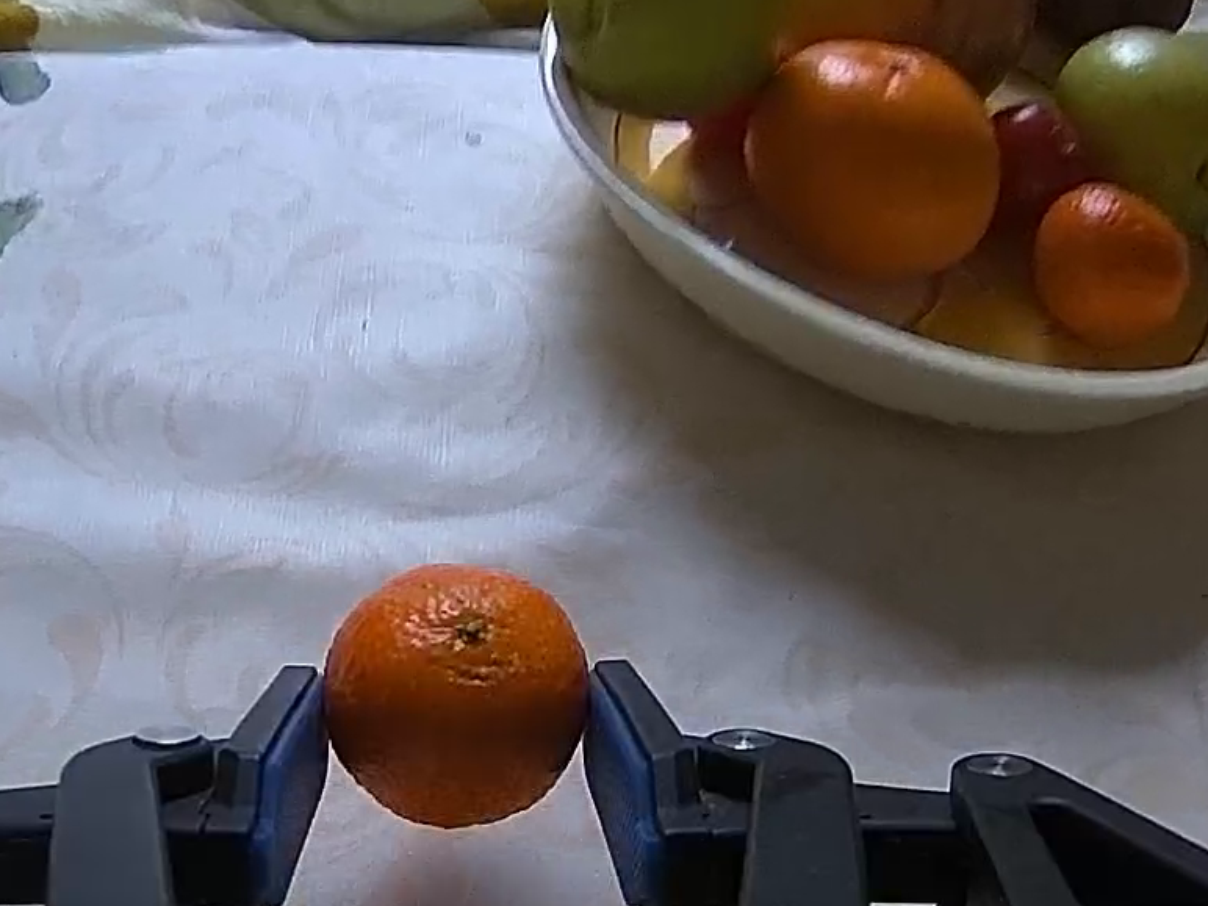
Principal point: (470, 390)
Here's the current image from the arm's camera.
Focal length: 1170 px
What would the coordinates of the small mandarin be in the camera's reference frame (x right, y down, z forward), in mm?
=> (0, 29, 129)
